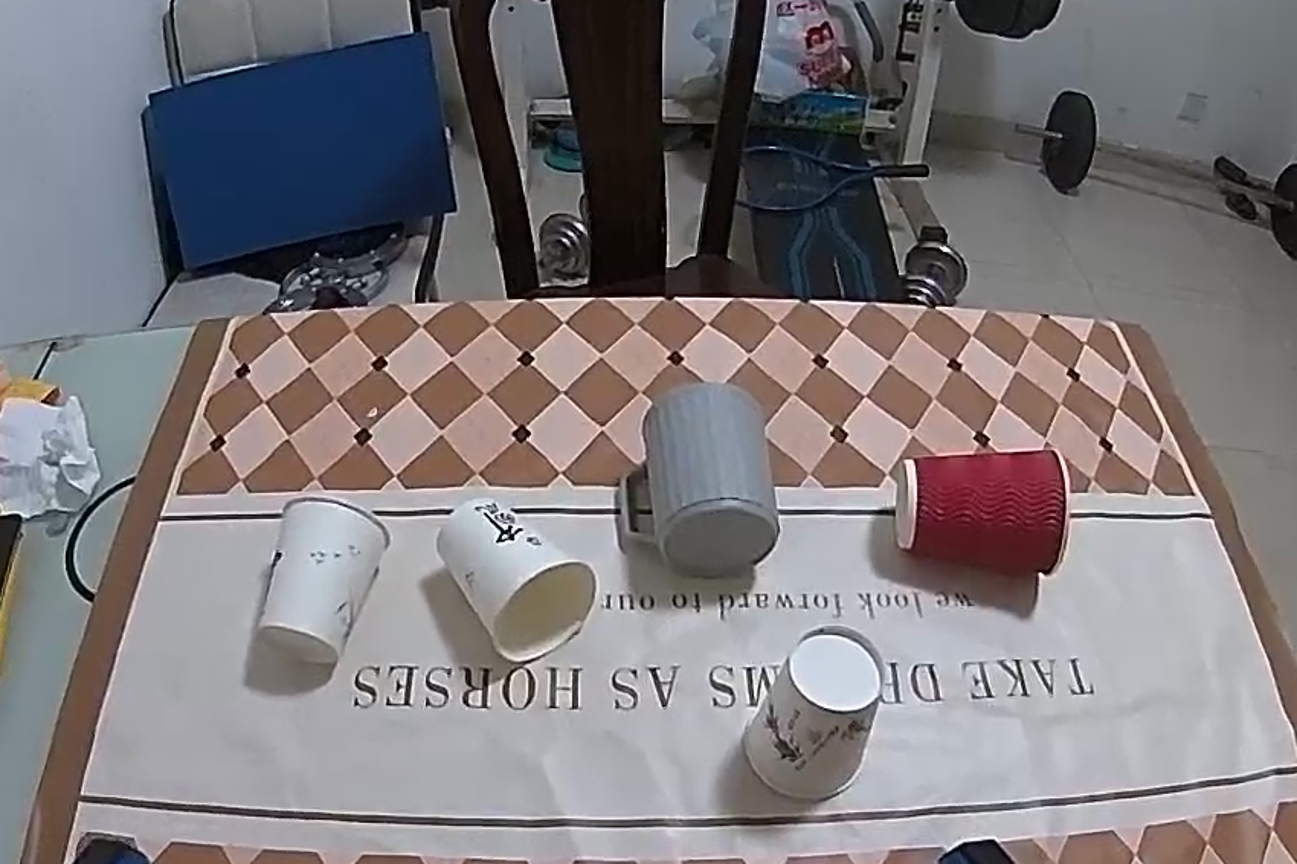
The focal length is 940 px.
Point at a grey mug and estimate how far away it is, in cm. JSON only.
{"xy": [708, 501], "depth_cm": 57.3}
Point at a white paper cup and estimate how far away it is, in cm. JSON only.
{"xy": [319, 580], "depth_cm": 57.3}
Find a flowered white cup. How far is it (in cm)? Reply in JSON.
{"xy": [811, 715], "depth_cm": 47.4}
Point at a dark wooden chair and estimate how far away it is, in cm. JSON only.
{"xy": [632, 104], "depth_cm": 114.5}
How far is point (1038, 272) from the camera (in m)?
1.992
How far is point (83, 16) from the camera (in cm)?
100.4
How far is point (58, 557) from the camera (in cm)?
66.7
